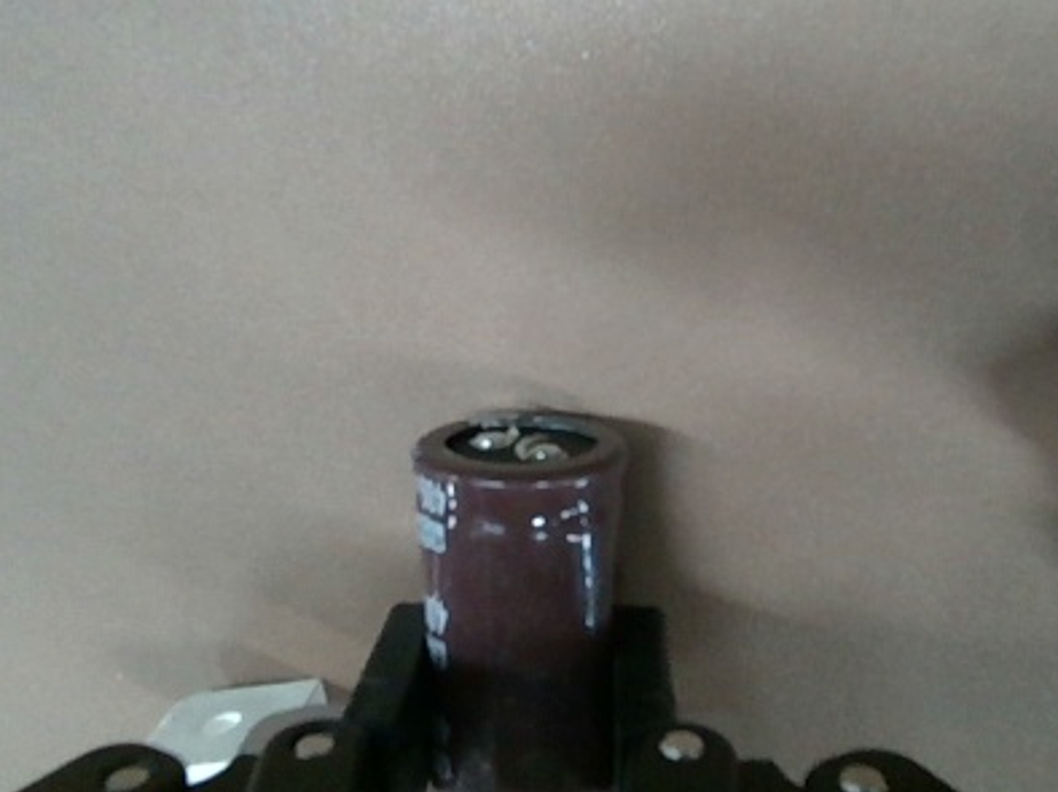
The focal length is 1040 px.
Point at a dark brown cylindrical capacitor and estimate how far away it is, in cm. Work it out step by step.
Pixel: (516, 487)
Edge pixels: (430, 653), (608, 653)
Apparent span = 608 − 430 = 178 px
Actual span ≈ 2.5 cm
Depth = focal length × actual span ÷ apparent span = 1040 × 2.5 ÷ 178 = 14.6 cm
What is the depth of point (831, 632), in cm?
15.9
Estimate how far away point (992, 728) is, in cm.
15.8
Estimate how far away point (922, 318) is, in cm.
14.6
